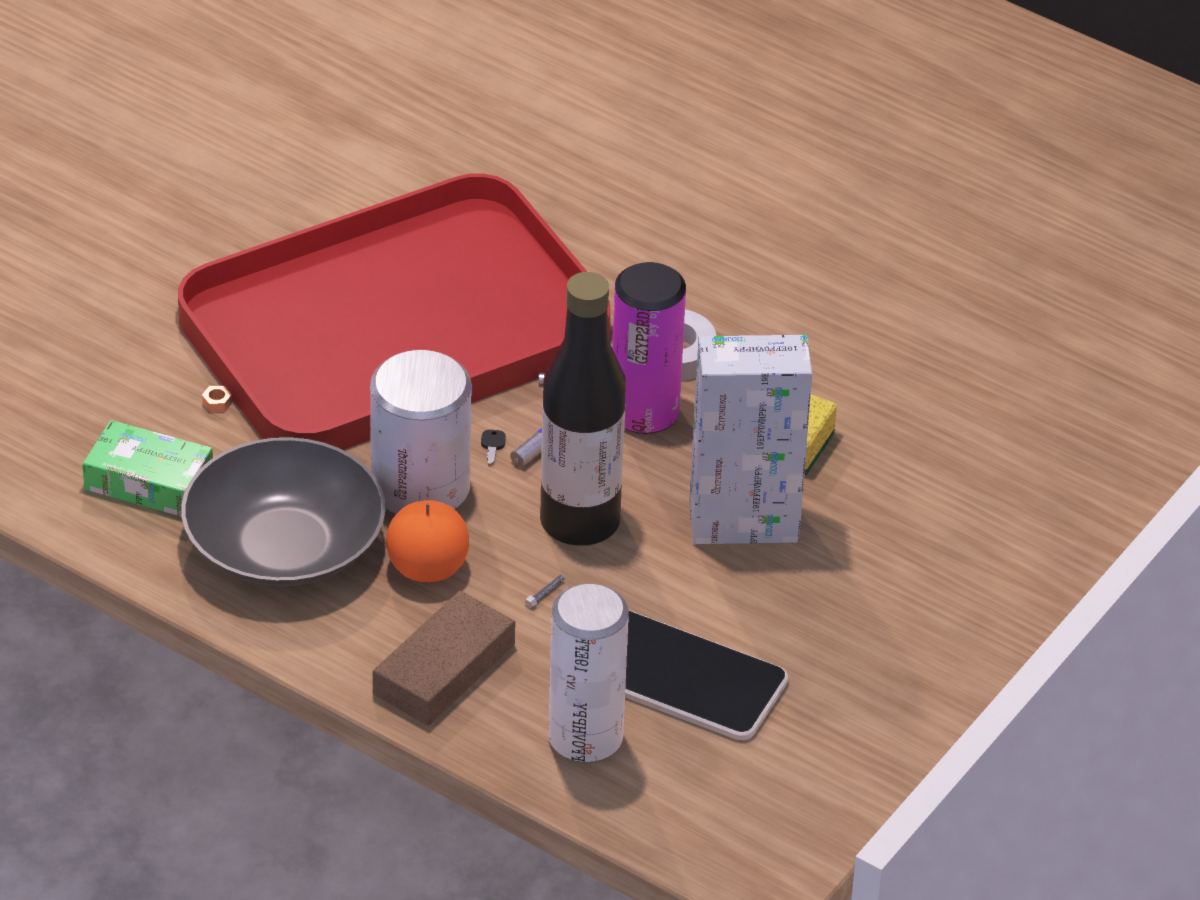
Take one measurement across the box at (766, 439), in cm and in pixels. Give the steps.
Physical span ≈ 8.3 cm
Endpoints: (693, 436), (806, 442)
Span in the image = √((806 - 693)² + (442 - 436)²) = 113 px
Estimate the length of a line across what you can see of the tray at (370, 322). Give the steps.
Physical span ≈ 30.2 cm
Endpoints: (216, 376), (571, 253)
Span in the image = √((571 - 216)² + (376 - 253)²) = 376 px
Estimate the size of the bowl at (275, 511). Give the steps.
Physical span ≈ 14.9 cm
Endpoints: (182, 517), (384, 506)
Span in the image = √((384 - 182)² + (517 - 506)²) = 202 px
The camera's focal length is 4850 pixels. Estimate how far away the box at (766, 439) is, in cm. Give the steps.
Depth = focal length · physical span / span in the image = 4850 · 8.3 / 113 = 356.2 cm
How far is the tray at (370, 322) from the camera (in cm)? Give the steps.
Depth = focal length · physical span / span in the image = 4850 · 30.2 / 376 = 389.5 cm
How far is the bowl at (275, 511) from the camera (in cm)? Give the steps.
Depth = focal length · physical span / span in the image = 4850 · 14.9 / 202 = 357.7 cm
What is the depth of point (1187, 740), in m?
3.652
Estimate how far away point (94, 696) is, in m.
4.287
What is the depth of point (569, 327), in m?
3.463
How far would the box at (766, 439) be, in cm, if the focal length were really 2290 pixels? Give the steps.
Depth = focal length · physical span / span in the image = 2290 · 8.3 / 113 = 168.2 cm
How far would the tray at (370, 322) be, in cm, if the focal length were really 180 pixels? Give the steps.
Depth = focal length · physical span / span in the image = 180 · 30.2 / 376 = 14.5 cm
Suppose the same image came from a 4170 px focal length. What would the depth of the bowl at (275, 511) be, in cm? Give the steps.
Depth = focal length · physical span / span in the image = 4170 · 14.9 / 202 = 307.6 cm
